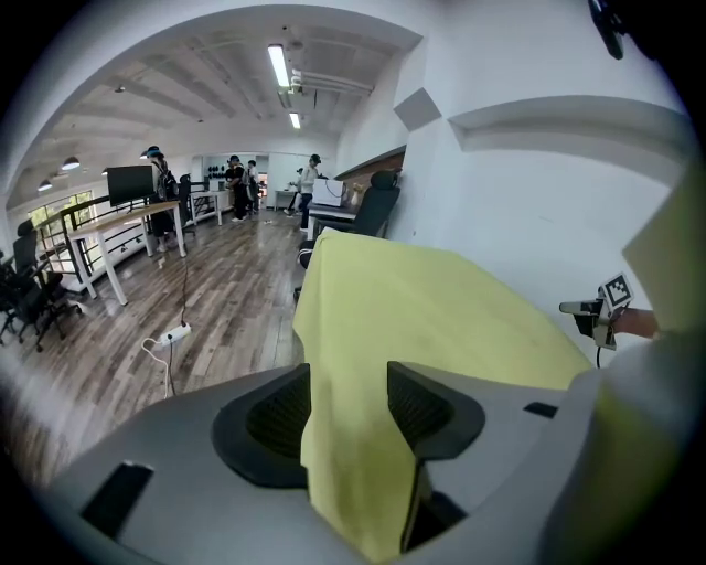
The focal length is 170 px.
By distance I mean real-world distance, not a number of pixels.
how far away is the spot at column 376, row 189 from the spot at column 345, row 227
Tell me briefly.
Around 55.7 cm, point to point.
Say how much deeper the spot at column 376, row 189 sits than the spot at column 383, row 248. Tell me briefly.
Around 69.2 cm deeper.
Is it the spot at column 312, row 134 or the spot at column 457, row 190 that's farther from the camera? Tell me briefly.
Farther: the spot at column 312, row 134
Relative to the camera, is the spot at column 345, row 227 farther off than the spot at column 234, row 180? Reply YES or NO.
NO
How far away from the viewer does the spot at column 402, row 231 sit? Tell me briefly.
Its depth is about 112.1 cm.
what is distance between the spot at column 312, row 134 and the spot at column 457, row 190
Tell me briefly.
Best guess: 547.2 cm.
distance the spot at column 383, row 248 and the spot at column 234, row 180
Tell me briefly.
445.9 cm
